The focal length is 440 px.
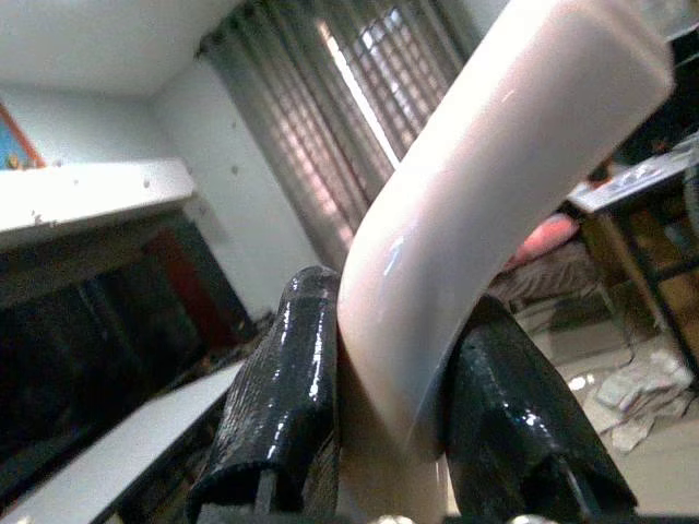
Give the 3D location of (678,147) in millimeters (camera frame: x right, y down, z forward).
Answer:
(714, -234, 975)

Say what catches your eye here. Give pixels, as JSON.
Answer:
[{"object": "window", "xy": [350, 121]}]

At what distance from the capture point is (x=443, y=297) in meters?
0.06

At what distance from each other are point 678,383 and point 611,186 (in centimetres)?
52.9

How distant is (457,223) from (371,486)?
0.150 ft

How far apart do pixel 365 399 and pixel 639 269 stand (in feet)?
3.54

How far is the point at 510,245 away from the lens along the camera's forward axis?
65mm

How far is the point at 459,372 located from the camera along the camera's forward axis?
0.212 feet

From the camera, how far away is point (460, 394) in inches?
2.49

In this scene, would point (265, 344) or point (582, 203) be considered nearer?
point (265, 344)

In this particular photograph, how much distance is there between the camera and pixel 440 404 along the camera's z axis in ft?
0.23

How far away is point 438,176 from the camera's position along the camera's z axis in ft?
0.21

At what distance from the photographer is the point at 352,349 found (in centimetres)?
6.9

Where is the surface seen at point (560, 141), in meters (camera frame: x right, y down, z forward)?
(0.029, -0.016, 0.061)

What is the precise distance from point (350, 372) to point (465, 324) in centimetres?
1.9

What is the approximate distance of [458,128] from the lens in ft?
0.21

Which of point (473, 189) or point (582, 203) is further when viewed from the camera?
point (582, 203)
